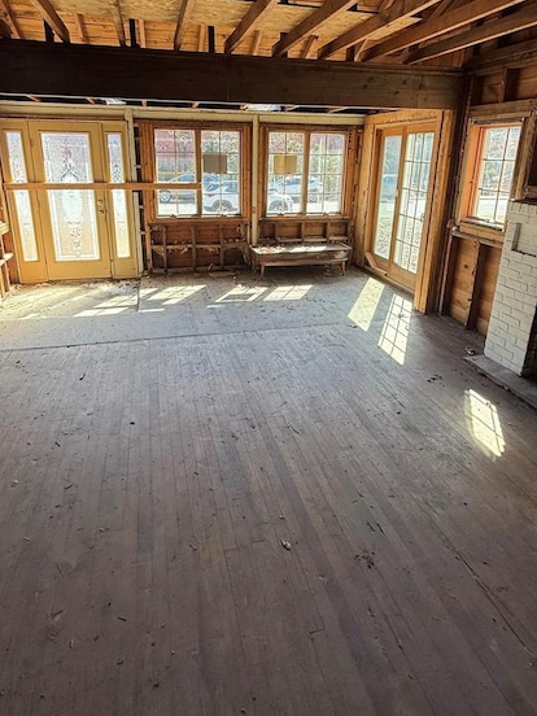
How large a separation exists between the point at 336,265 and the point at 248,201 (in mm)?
1830

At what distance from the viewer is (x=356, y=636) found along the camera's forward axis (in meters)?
2.08

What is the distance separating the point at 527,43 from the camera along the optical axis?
11.5 feet

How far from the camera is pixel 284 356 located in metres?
4.46

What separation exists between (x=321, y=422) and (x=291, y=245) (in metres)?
4.46

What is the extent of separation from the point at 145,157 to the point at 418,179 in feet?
13.1

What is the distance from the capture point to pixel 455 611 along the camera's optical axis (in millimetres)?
2182

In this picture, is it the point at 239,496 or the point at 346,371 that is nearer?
the point at 239,496

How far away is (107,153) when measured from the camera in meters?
6.10

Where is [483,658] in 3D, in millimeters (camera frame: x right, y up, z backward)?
(862, -1172, -2013)

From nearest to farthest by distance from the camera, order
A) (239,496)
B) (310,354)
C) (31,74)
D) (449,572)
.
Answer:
(449,572)
(239,496)
(31,74)
(310,354)

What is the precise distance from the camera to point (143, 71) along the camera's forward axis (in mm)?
3461

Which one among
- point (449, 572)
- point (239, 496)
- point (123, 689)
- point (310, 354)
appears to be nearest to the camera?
point (123, 689)

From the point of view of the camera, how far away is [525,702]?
1883 mm

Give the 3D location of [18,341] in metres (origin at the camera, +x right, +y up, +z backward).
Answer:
(-2.62, 0.21, -4.65)

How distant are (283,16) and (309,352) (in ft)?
9.67

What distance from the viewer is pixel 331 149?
7.06 meters

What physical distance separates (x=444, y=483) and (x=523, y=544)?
1.64 ft

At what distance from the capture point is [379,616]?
2.15 meters

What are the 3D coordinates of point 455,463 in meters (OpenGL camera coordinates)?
(1.22, -0.65, -3.06)

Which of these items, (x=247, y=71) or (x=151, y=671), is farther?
(x=247, y=71)

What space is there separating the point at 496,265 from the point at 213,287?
12.4 ft

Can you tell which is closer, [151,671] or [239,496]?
[151,671]
